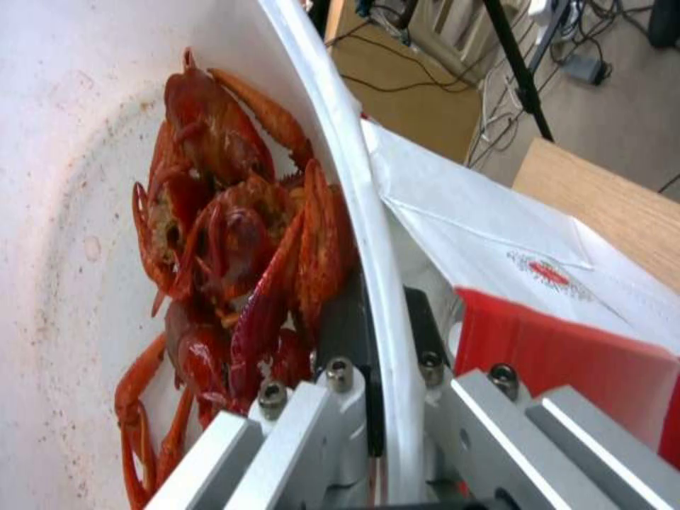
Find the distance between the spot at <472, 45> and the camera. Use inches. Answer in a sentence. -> Seen from the camera, the spot at <472, 45> lies at a depth of 67.0 in.
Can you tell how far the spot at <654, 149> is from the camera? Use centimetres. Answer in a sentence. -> Looking through the camera, the spot at <654, 149> is about 97.5 cm away.
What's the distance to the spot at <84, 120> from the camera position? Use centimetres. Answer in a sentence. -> The camera sees the spot at <84, 120> at a depth of 17.7 cm.
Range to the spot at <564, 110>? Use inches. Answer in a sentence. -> The spot at <564, 110> appears at a camera distance of 49.2 in.
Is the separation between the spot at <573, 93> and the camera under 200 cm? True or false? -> True.
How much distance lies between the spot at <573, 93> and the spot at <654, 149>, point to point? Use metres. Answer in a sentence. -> The Euclidean distance from the spot at <573, 93> to the spot at <654, 149> measures 0.338 m.
